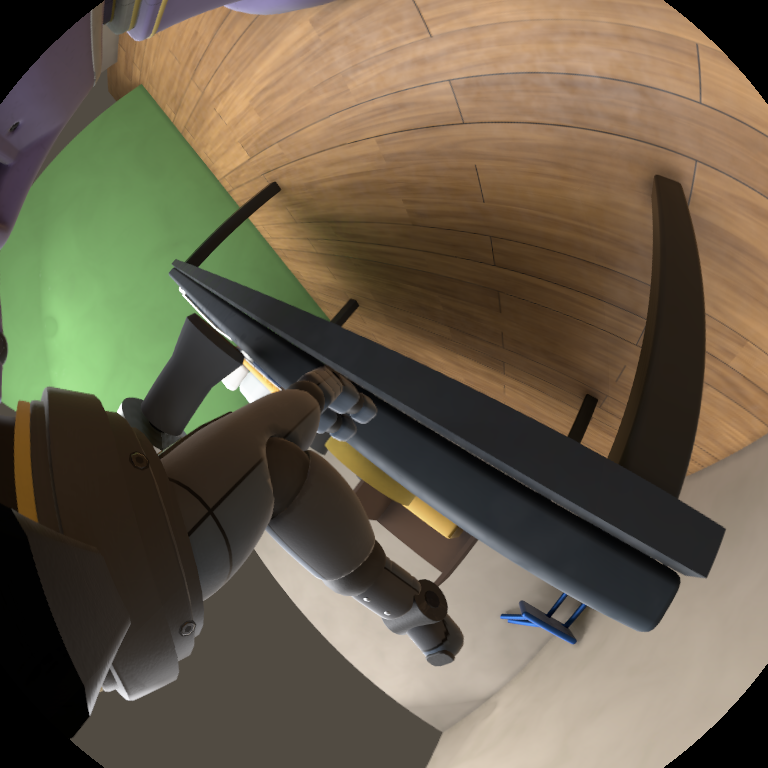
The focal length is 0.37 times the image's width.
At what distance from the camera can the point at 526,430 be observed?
0.166 metres

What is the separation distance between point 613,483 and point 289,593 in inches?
111.62

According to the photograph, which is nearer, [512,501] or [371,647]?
[512,501]

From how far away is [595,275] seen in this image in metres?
0.638

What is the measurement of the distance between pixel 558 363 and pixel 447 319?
0.617m

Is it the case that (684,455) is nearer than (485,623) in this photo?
Yes

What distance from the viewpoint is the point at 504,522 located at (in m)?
0.161

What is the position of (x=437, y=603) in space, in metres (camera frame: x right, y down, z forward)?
(0.018, 0.075, 0.077)

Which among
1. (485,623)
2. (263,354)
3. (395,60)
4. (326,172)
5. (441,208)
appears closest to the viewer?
(263,354)

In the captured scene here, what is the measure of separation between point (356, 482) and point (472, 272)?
76.43 inches

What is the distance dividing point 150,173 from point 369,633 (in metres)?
3.759

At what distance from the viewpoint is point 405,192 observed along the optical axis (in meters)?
0.858

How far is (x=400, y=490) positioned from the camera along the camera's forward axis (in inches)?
9.77

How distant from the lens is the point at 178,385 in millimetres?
278

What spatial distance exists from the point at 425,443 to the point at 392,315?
173.4 cm

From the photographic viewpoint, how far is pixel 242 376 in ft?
6.765

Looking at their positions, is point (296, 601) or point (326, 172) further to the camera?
point (296, 601)

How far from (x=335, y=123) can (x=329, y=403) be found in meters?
1.084

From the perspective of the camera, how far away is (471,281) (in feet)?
3.530

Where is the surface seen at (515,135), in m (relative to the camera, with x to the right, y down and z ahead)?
(0.315, -0.595, 0.449)

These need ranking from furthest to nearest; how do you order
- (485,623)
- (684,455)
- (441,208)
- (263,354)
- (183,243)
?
1. (183,243)
2. (485,623)
3. (441,208)
4. (263,354)
5. (684,455)

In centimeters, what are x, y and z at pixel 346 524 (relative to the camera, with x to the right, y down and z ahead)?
(-1.0, 3.8, 7.0)

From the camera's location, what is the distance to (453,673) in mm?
1274
